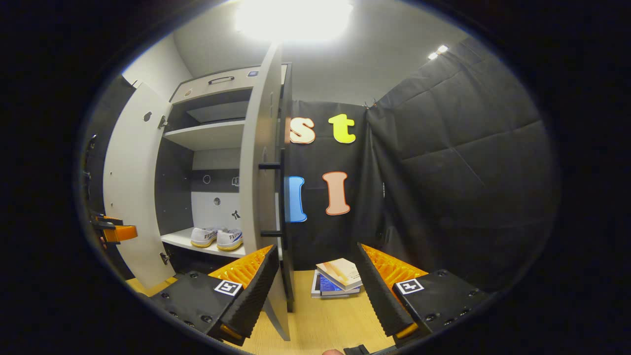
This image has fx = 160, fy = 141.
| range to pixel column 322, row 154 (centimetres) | 97.5 |
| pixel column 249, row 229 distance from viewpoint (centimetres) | 14.4 |
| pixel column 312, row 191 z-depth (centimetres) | 92.7 |
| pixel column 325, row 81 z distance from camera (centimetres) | 105.0 |
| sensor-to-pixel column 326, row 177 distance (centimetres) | 95.7 |
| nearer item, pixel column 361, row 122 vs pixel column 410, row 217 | pixel column 410, row 217 |
